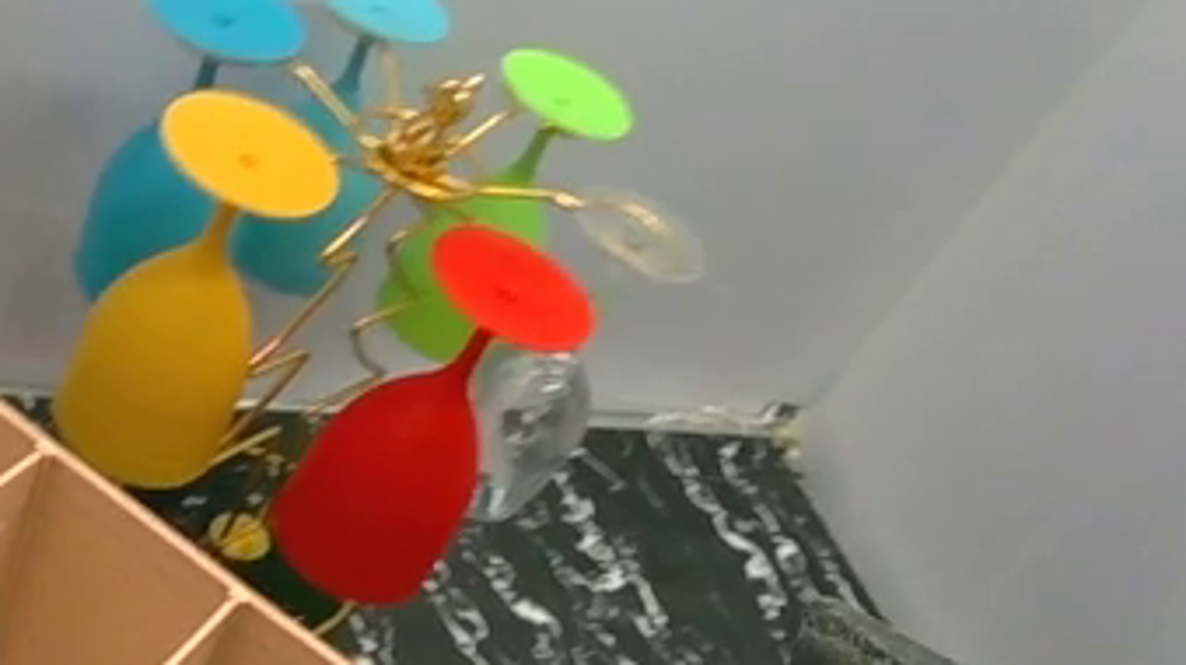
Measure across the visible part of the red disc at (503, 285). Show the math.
Real span ≈ 7.0 cm
Endpoints: (436, 252), (589, 329)
Apparent span = √((589 − 436)² + (329 − 252)²) = 171 px
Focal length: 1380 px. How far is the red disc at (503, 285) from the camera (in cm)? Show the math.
Depth = focal length × real span ÷ apparent span = 1380 × 7.0 ÷ 171 = 56.5 cm
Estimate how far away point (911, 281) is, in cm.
110.9
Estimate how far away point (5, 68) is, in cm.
72.8
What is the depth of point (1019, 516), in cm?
98.5
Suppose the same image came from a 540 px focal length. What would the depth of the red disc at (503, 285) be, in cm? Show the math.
Depth = focal length × real span ÷ apparent span = 540 × 7.0 ÷ 171 = 22.1 cm
